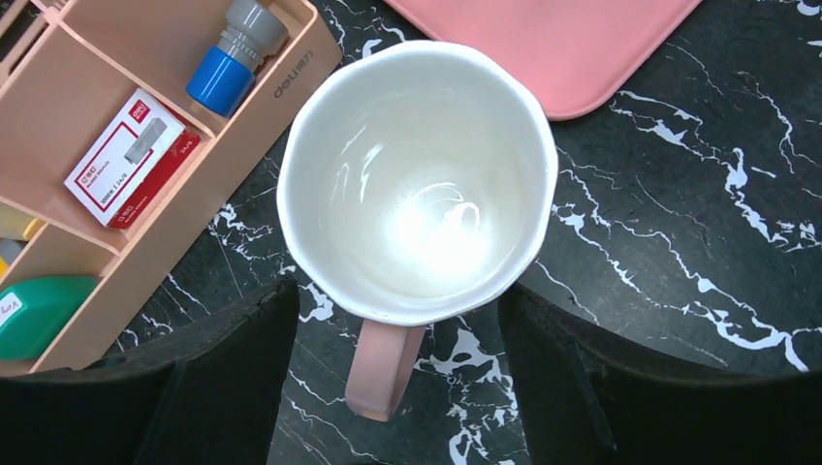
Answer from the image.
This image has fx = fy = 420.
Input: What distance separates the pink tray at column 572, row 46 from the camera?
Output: 22.5 centimetres.
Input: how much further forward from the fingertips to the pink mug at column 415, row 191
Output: 2.4 centimetres.
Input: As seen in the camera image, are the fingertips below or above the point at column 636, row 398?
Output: Above.
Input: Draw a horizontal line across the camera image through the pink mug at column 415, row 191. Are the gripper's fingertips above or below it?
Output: Below.
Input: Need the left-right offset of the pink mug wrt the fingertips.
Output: 0.7 centimetres to the right.
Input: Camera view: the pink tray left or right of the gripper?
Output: Right.
